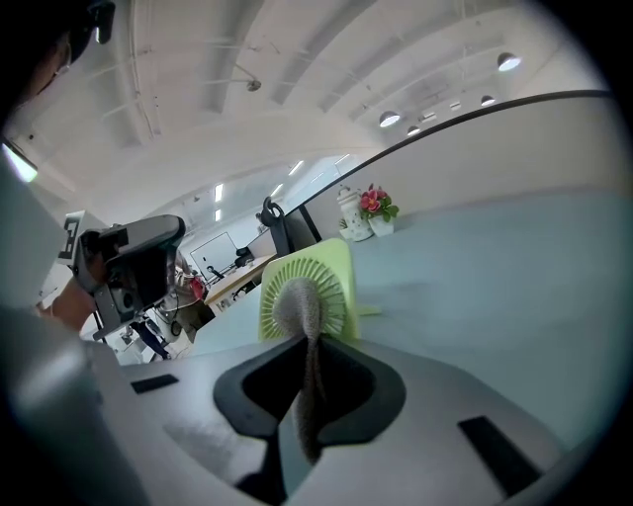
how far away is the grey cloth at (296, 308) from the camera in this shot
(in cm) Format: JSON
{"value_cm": 11.5}

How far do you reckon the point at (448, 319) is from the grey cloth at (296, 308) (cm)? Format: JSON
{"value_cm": 15.4}

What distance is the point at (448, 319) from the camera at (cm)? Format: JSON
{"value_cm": 11.8}

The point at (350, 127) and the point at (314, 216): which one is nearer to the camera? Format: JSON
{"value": "point at (314, 216)"}

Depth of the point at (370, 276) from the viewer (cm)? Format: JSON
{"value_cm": 27.8}

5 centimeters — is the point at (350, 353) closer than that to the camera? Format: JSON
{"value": false}

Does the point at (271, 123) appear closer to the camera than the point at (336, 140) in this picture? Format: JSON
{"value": true}

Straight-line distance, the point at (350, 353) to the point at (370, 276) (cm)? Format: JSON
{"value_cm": 22.3}

